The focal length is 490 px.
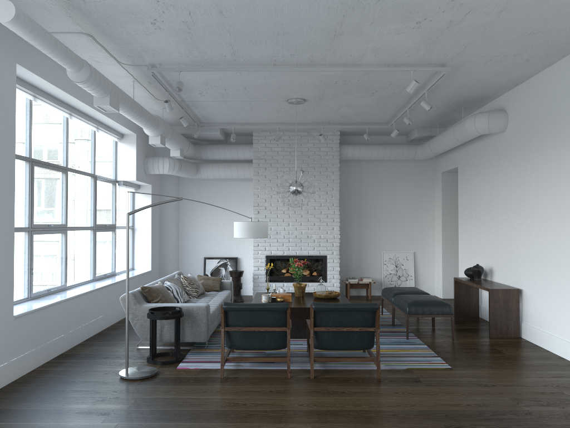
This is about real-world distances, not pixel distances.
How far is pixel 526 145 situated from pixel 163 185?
6.49m

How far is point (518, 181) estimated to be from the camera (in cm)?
637

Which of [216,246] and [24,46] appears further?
[216,246]

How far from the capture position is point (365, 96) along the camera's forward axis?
690 cm

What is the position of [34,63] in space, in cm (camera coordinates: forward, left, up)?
(493, 250, 150)

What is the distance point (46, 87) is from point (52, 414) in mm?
3459

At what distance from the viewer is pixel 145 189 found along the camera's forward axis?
30.0 feet

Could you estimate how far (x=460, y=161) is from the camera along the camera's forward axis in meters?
8.54

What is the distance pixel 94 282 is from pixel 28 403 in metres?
3.33

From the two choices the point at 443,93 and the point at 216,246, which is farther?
the point at 216,246

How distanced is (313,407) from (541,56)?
14.1 feet

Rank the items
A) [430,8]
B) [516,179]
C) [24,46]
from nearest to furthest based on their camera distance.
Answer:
[430,8]
[24,46]
[516,179]

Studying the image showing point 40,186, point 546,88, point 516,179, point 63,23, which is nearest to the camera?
point 63,23

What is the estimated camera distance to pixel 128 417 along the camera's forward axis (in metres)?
3.66

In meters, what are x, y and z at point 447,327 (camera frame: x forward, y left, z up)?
(6.84, -2.25, -1.58)

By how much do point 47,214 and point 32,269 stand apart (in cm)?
2768

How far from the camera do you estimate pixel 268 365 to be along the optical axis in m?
4.97

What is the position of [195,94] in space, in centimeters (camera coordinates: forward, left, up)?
(682, 124, 165)

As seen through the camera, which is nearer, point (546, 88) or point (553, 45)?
point (553, 45)

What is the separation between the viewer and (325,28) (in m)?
4.51

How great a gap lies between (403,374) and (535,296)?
2.29 m

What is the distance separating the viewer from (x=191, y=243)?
9998mm

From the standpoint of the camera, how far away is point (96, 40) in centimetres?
481
